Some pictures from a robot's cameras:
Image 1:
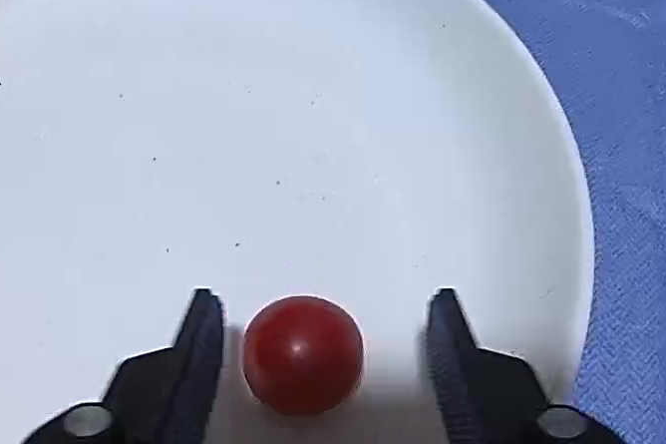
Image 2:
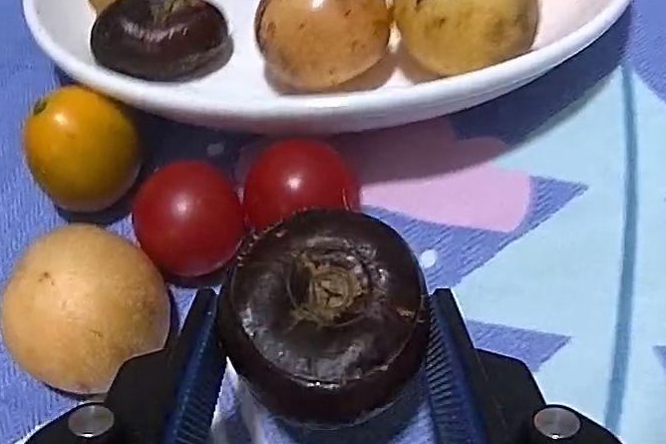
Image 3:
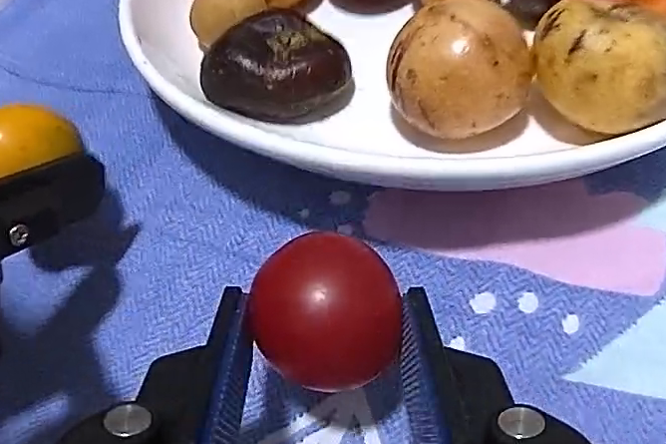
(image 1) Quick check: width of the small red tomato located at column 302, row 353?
Somewhere near 2.7 centimeters.
